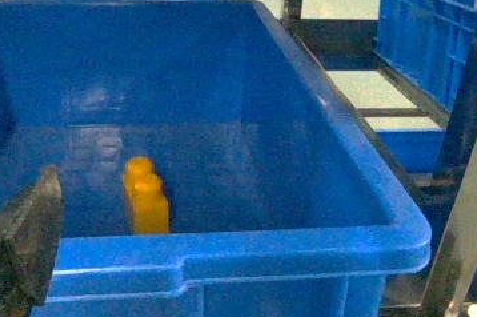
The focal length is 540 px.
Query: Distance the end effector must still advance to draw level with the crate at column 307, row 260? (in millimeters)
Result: 83 mm
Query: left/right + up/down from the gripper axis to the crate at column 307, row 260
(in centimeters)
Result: 2.5 cm to the right; 11.3 cm down
